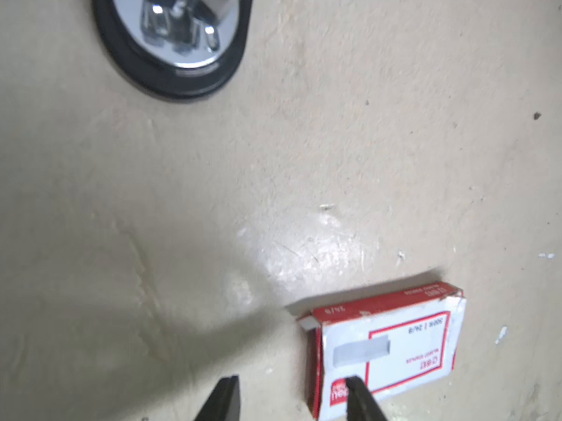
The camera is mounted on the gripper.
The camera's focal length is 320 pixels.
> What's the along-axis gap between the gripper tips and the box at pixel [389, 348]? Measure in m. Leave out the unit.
0.029
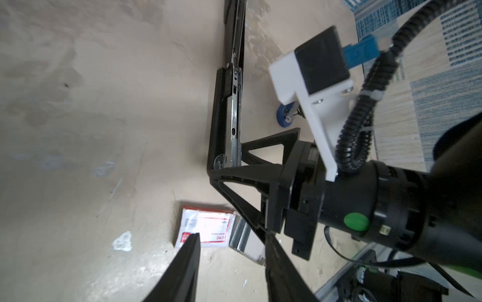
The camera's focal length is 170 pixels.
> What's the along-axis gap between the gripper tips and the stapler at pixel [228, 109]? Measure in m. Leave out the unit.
0.151
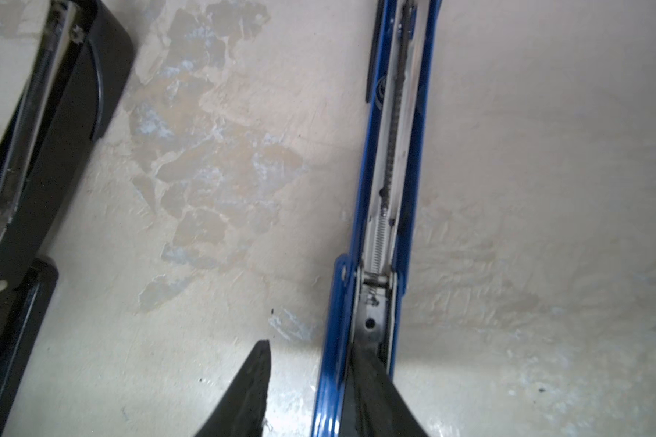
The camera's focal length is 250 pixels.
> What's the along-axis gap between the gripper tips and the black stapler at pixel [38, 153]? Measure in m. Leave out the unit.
0.063
